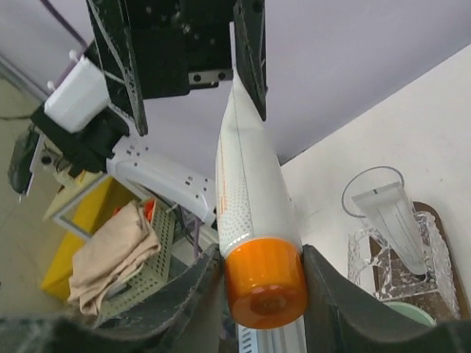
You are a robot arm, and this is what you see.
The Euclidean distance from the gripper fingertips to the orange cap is 33 mm.
